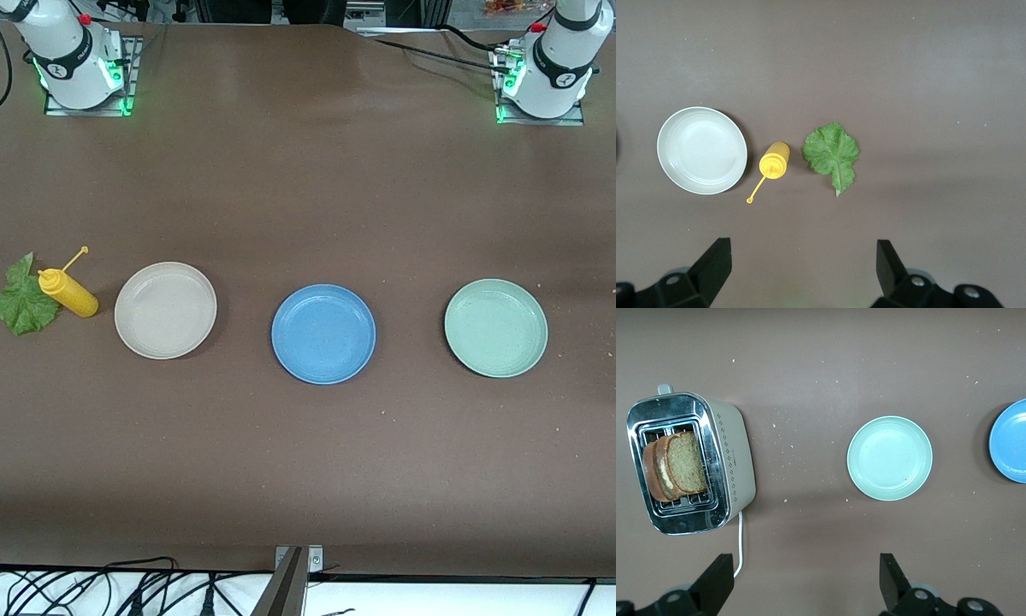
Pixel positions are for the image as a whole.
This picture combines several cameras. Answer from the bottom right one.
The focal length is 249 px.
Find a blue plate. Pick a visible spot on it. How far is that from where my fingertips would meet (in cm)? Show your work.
Where the fingertips would meet: at (807, 558), depth ≈ 16.4 cm
Blue plate: at (1011, 442), depth ≈ 57.4 cm
Ahead = object depth - fingertip depth = 57.4 - 16.4 = 41.0 cm
Right of the fingertips ≈ 45.1 cm
Down from the fingertips ≈ -11.4 cm
Distance = √(ahead² + right² + down²) = √(41.0² + 45.1² + (-11.4)²) = 62.0 cm
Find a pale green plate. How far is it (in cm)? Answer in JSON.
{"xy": [890, 458], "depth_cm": 58.8}
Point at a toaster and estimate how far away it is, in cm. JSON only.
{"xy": [735, 462], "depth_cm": 48.8}
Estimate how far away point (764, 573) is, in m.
0.64
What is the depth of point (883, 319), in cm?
55.8
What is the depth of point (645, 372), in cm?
58.2
